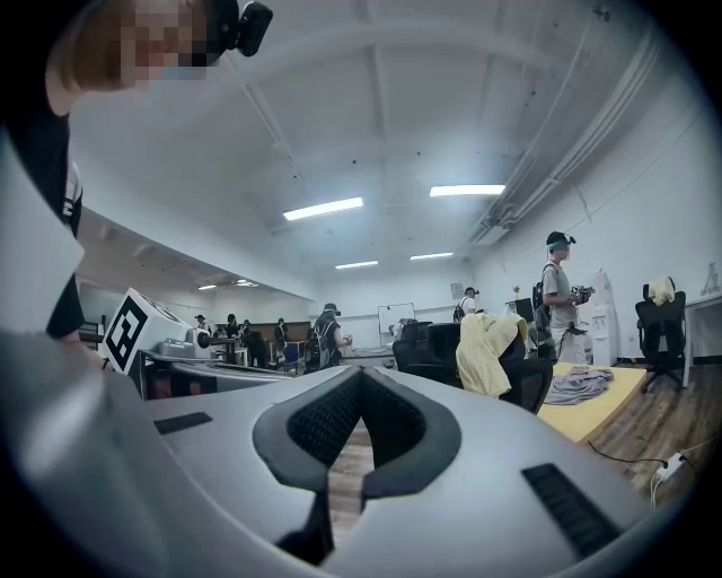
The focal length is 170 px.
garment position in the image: (485, 350)
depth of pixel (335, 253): 5.61 m
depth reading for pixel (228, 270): 2.85 m
